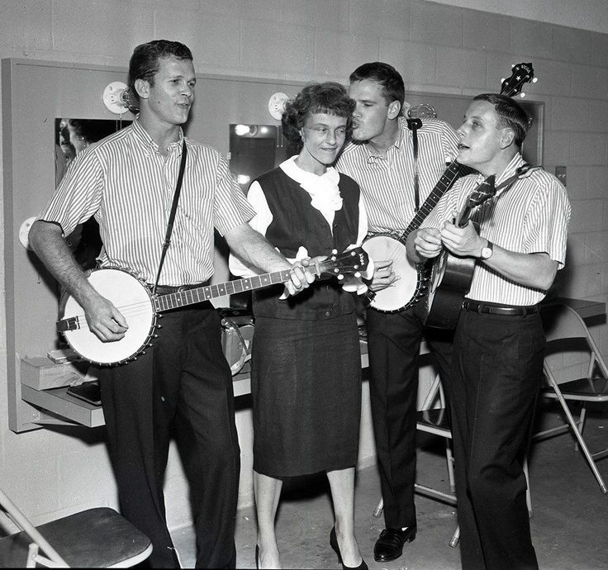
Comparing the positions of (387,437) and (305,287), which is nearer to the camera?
(305,287)

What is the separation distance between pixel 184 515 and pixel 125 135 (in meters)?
1.85

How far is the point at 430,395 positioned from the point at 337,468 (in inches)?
44.0

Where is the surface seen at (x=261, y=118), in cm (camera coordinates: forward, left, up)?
(383, 19, 75)

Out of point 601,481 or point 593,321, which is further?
point 593,321

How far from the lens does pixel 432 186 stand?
3.65 metres

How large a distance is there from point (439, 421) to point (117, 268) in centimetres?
171

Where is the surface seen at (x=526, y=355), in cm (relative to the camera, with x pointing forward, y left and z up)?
(297, -78, -25)

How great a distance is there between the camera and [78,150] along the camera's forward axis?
130 inches

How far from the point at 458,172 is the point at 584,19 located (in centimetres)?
287

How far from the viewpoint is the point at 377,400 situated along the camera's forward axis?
11.8 feet

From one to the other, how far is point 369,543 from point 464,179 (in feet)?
5.45

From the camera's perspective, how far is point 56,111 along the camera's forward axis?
3.23 m

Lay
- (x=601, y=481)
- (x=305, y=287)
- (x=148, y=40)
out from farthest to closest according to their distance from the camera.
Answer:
(x=601, y=481) > (x=148, y=40) > (x=305, y=287)

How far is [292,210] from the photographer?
3.18 m

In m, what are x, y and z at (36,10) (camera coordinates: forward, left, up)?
(3.20, 1.01, 1.04)

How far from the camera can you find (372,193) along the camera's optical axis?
366cm

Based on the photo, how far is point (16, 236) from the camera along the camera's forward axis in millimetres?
3240

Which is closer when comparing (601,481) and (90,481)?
(90,481)

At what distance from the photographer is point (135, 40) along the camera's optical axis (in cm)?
346

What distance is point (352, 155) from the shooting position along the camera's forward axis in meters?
3.70

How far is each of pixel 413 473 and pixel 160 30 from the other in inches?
85.4

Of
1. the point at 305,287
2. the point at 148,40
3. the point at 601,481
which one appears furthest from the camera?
the point at 601,481
